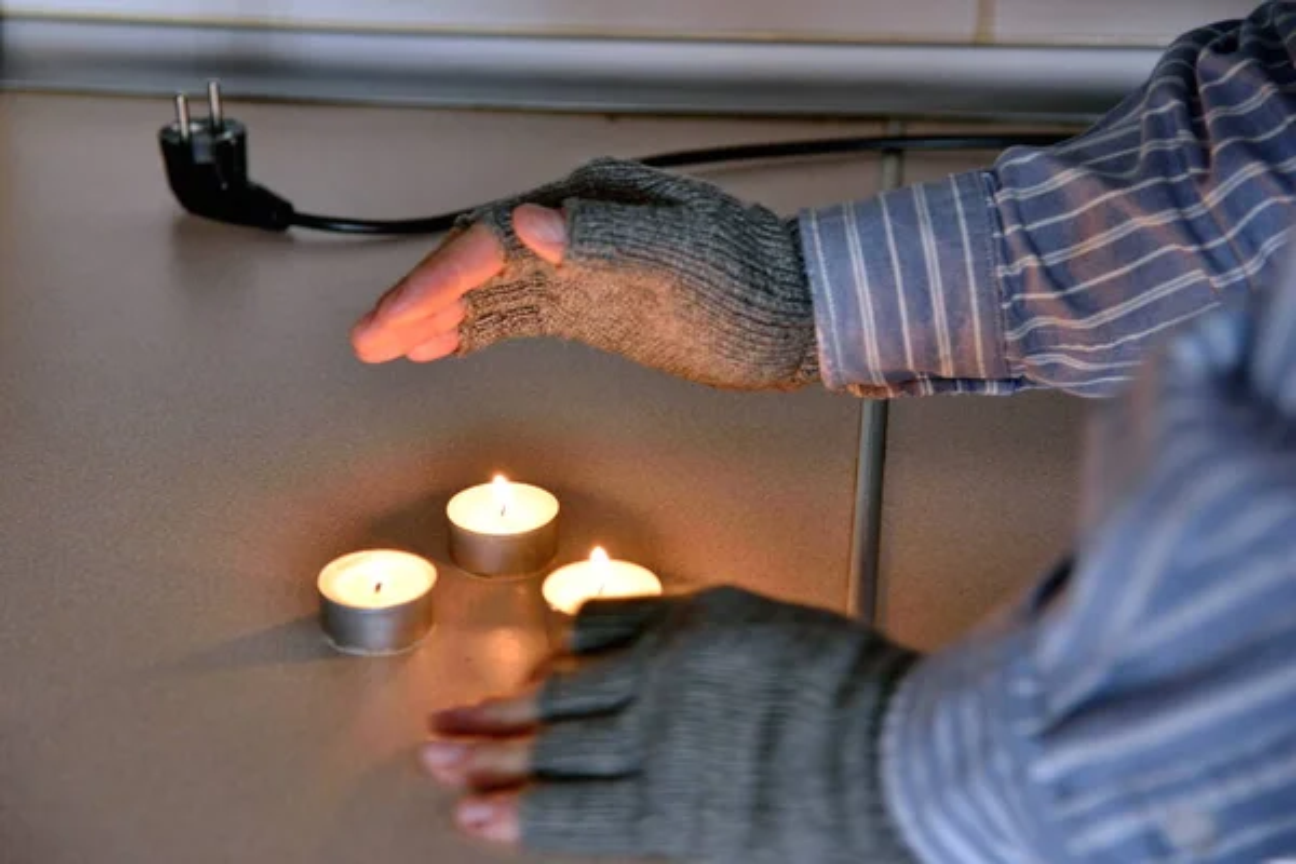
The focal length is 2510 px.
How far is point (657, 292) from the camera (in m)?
0.822
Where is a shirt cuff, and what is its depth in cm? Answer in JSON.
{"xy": [908, 290], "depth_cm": 85.7}
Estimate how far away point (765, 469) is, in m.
0.853
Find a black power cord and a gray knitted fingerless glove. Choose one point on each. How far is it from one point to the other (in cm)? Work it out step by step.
Black power cord: pixel (255, 206), depth ≈ 101.8 cm
Gray knitted fingerless glove: pixel (657, 281), depth ≈ 81.7 cm
Difference in the image plane ≈ 16.7 cm
Depth difference = 101.8 - 81.7 = 20.1 cm
Distance = √(difference in the image plane² + depth difference²) = √(16.7² + 20.1²) = 26.1 cm
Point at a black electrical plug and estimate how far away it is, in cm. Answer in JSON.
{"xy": [217, 169], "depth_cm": 101.9}
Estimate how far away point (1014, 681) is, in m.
0.630
